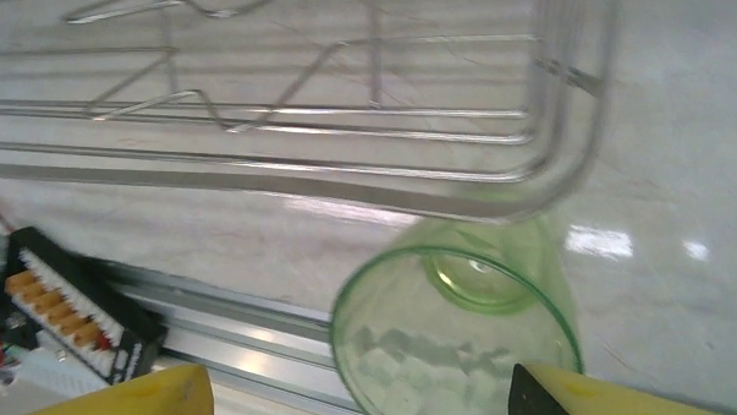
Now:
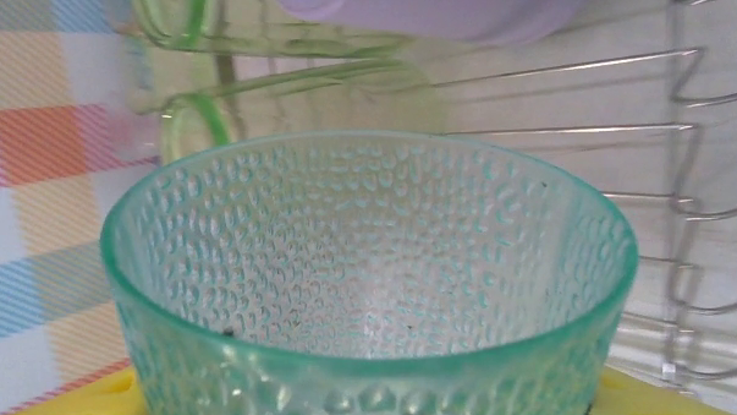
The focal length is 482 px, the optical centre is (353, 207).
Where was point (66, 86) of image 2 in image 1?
out of view
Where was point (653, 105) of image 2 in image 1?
out of view
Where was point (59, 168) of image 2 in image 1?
out of view
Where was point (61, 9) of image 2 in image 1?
out of view
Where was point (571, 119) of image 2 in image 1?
out of view
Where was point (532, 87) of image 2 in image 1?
out of view
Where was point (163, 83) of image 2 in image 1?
out of view
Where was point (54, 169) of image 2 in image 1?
out of view
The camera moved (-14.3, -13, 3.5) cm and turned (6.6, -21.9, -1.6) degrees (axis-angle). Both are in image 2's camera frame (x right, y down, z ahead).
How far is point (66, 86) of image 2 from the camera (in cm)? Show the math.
In image 1: out of view, so can't triangulate
Depth by eye ≈ 59.1 cm
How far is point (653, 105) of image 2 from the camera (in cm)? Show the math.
In image 1: out of view, so can't triangulate
Depth by eye ≈ 22.7 cm
